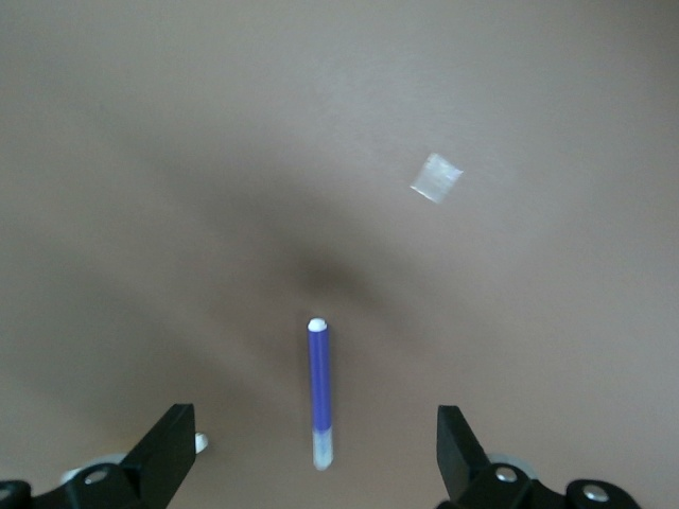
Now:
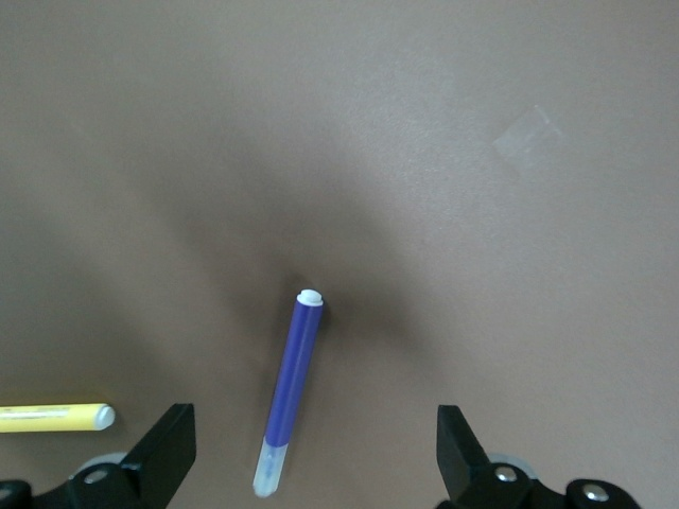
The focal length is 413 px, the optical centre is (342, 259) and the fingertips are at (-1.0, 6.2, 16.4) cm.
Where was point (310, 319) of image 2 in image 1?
[321, 340]
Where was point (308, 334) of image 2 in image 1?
[322, 350]
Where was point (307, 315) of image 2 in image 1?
[318, 338]
